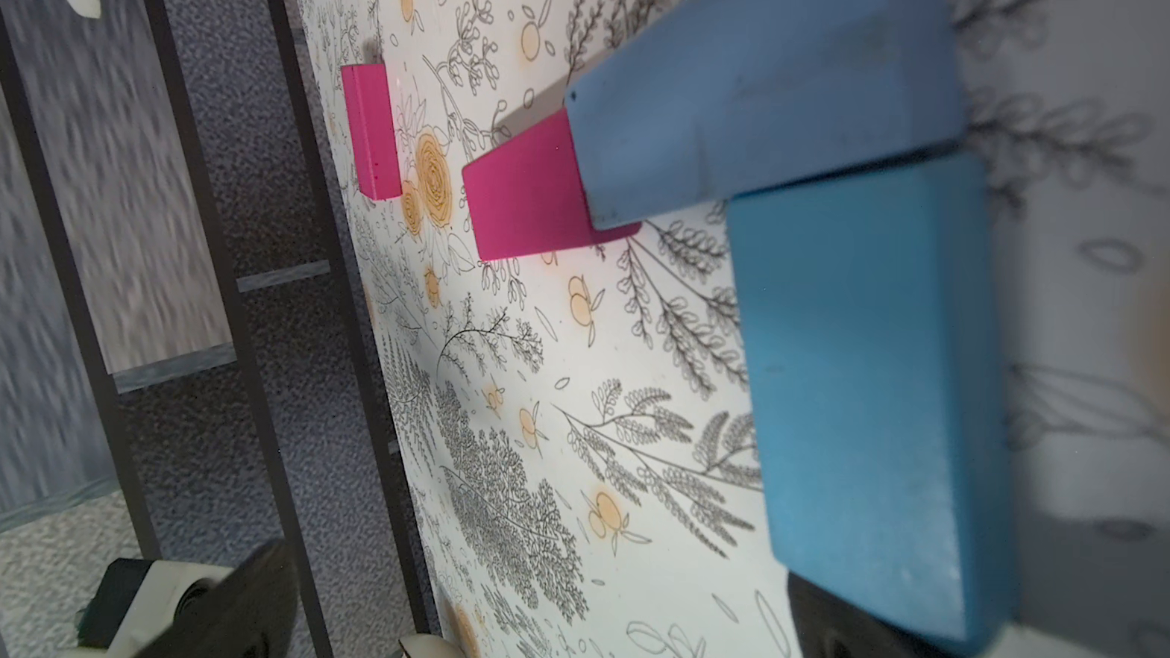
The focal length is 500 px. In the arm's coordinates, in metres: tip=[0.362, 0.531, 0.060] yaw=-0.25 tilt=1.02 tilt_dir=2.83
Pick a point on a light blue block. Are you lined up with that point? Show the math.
Light blue block: pixel (875, 393)
Where the gripper would land if lowered straight down: (710, 468)
Gap right in the picture ≈ 0.032 m
Gap up in the picture ≈ 0.043 m
Picture right, in the arm's axes = (cos(yaw), sin(yaw)) = (cos(-0.25), sin(-0.25)) = (0.969, -0.247)
Picture up, in the arm's axes = (-sin(yaw), cos(yaw)) = (0.247, 0.969)
Move = gap right × picture right + gap up × picture up = 0.032 × (0.969, -0.247) + 0.043 × (0.247, 0.969) = (0.042, 0.034) m
Goal = tip + move = (0.362, 0.531) + (0.042, 0.034) = (0.404, 0.565) m
Length of the move = √(0.042² + 0.034²) = 0.054 m
Lined up (within 0.02 m)? 0.054 ≥ 0.02, so no
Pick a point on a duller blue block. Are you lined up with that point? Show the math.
Duller blue block: pixel (766, 91)
Where the gripper would land if lowered straight down: (710, 468)
Gap right in the picture ≈ 0.009 m
Gap up in the picture ≈ 0.079 m
Picture right, in the arm's axes = (cos(yaw), sin(yaw)) = (cos(-0.25), sin(-0.25)) = (0.969, -0.247)
Picture up, in the arm's axes = (-sin(yaw), cos(yaw)) = (0.247, 0.969)
Move = gap right × picture right + gap up × picture up = 0.009 × (0.969, -0.247) + 0.079 × (0.247, 0.969) = (0.028, 0.074) m
Goal = tip + move = (0.362, 0.531) + (0.028, 0.074) = (0.390, 0.605) m
Length of the move = √(0.028² + 0.074²) = 0.079 m
Lined up (within 0.02 m)? 0.079 ≥ 0.02, so no
